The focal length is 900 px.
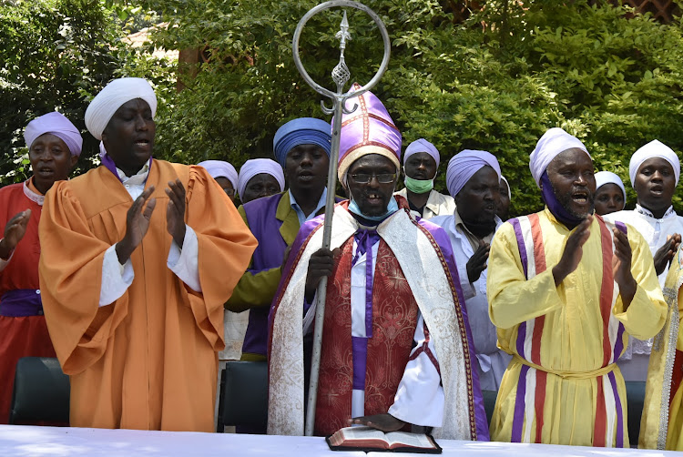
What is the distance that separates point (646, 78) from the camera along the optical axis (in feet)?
28.0

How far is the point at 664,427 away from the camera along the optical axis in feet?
13.8

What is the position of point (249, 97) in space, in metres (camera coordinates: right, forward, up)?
(-1.01, 9.95, 1.45)

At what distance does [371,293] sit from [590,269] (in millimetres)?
1051

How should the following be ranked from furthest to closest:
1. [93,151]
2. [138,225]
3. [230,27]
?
[93,151], [230,27], [138,225]

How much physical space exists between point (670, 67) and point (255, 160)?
398 centimetres

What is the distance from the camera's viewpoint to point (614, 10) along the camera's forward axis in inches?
357

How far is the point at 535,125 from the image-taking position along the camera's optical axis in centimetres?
809

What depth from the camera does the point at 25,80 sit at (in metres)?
13.8

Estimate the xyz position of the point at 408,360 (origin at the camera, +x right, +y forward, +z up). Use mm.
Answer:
(312, 4188, -613)

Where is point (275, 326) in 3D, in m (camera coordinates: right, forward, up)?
(-0.32, 4.32, -0.47)

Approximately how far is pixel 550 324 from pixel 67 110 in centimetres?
1090

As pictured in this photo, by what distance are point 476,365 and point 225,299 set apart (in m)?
1.25

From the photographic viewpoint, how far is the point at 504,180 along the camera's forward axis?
6.95 meters

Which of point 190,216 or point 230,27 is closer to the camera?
point 190,216

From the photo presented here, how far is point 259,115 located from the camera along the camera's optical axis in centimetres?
1040

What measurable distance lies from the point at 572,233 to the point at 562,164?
1.80ft

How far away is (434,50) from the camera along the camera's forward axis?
9172mm

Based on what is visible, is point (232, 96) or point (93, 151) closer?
point (232, 96)

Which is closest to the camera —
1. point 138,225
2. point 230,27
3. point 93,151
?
point 138,225

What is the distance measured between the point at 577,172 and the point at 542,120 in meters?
3.96

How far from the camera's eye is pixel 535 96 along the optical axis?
8.49 metres
